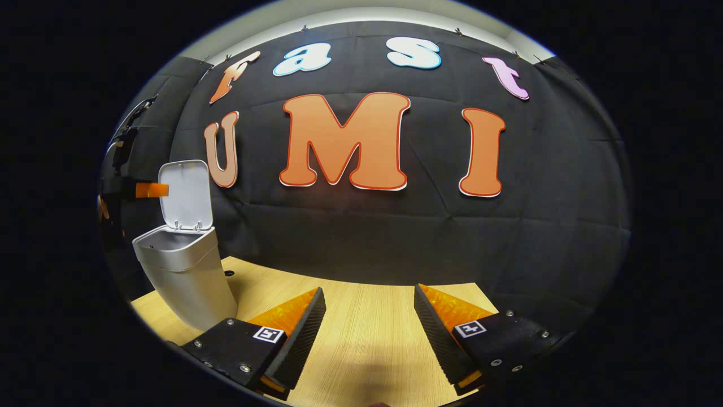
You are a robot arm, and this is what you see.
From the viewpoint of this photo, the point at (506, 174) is 40.7 cm away.
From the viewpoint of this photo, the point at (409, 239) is 50.5 cm away.
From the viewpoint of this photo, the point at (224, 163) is 48.2 cm away.
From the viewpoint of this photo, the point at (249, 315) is 33.2 cm away.
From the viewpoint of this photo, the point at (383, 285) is 57.9 cm away.
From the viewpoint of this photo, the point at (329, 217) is 50.6 cm away.
